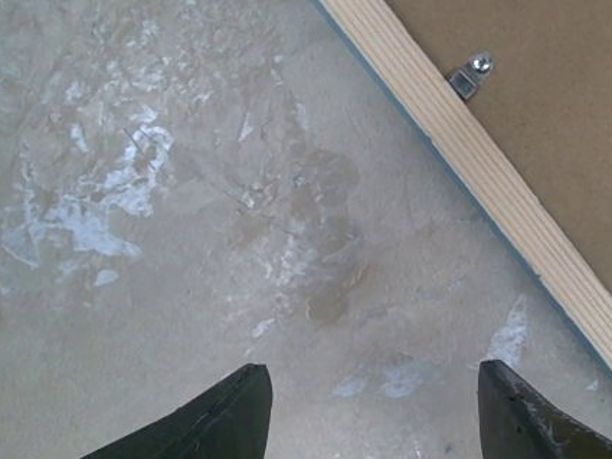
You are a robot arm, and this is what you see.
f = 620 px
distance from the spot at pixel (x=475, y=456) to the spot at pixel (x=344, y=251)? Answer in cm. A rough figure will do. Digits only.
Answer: 9
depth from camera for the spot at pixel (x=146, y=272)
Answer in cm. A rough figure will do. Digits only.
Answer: 22
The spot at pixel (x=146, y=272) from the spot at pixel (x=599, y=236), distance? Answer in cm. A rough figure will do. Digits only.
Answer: 15
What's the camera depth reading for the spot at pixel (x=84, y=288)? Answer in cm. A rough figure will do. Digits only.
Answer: 22
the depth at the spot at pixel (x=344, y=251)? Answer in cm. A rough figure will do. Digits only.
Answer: 21
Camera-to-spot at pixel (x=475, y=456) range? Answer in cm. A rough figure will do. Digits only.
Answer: 21
